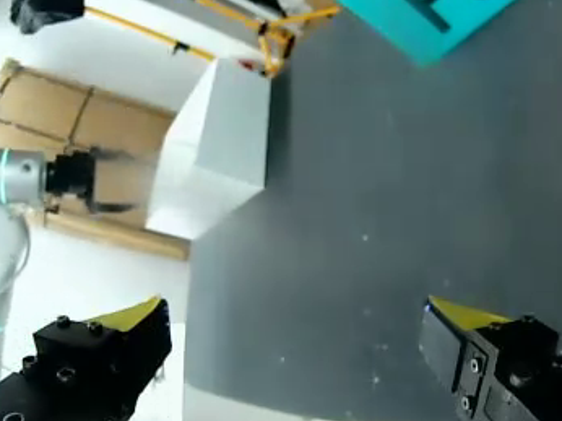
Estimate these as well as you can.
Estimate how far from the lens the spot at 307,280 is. 46.4 cm or so.
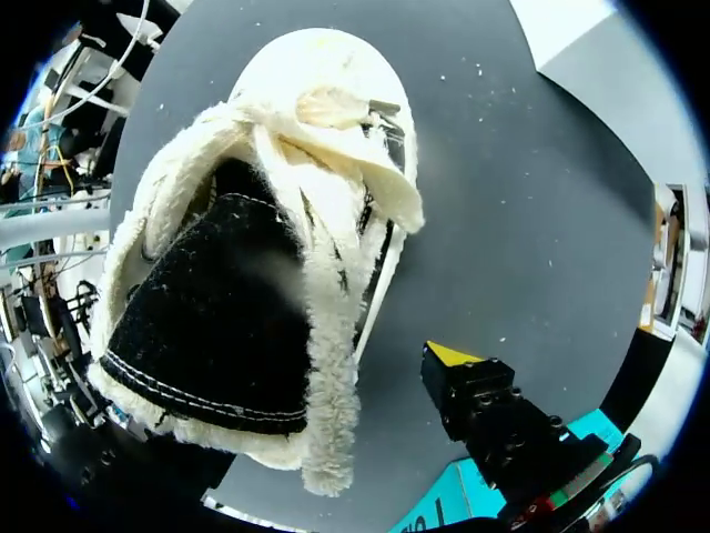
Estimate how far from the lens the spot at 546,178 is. 11.5 cm or so.
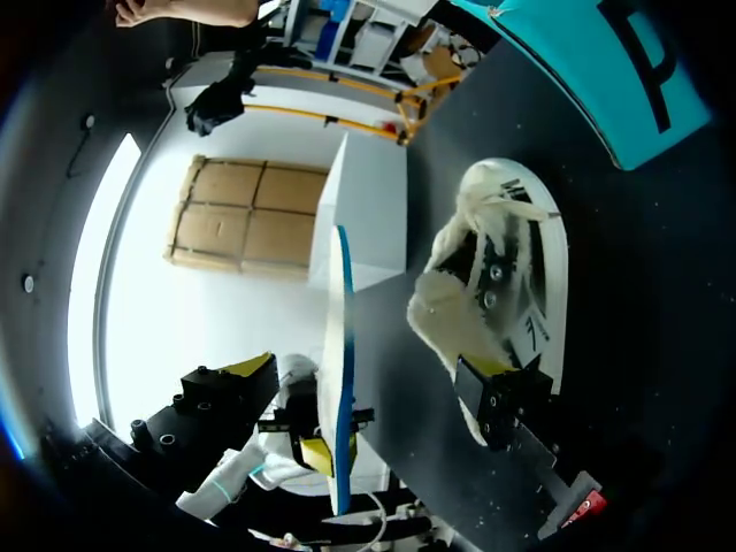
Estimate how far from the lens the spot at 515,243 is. 14.7 cm or so.
